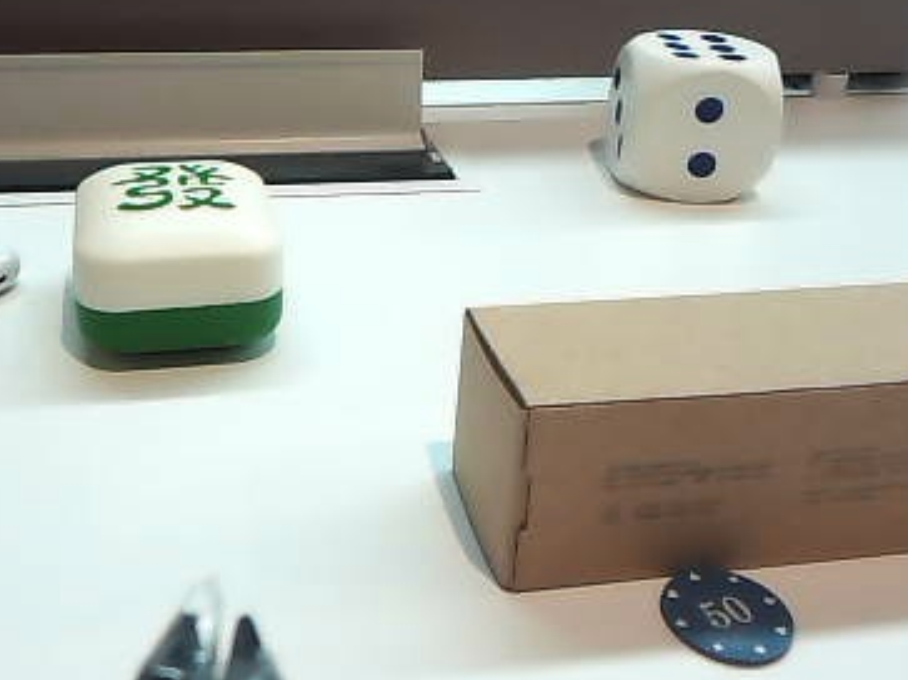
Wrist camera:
**Question:** If a slot were just wide enough for the white die @ (696, 93) to pass through, could the blue chip @ (731, 618) pass through it too?
A. yes
B. no
**Answer:** A. yes

**Question:** To photograph it on a seamless paper sweep, which of the blue chip @ (731, 618) or the white die @ (696, 93) would need the shorter sheet?
A. the white die
B. the blue chip
**Answer:** B. the blue chip

**Question:** Would a line sliding down from the top of the photo reach the blue chip @ (731, 618) before the white die @ (696, 93)?
A. yes
B. no
**Answer:** B. no

